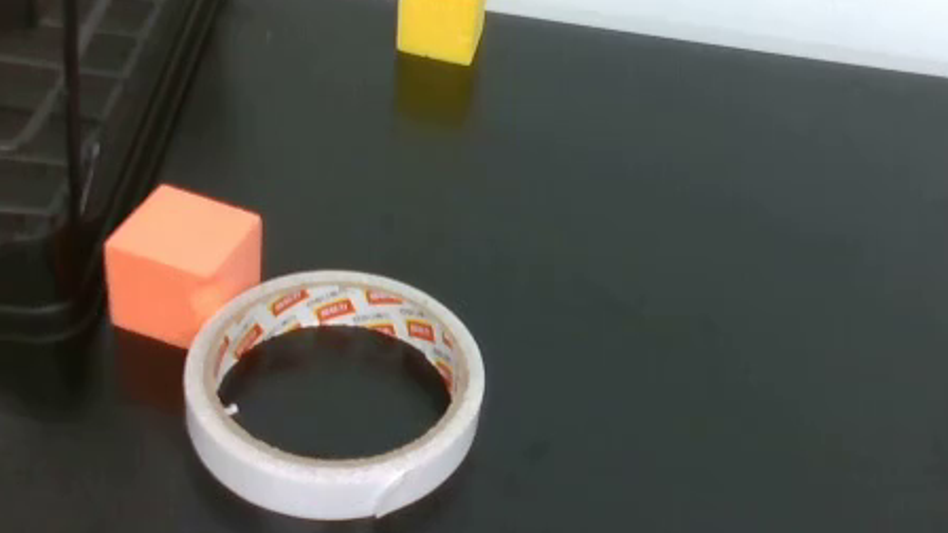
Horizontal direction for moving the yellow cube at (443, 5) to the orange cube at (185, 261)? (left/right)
Left.
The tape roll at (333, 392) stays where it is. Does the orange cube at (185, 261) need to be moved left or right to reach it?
Right.
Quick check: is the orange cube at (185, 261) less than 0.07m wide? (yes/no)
Yes.
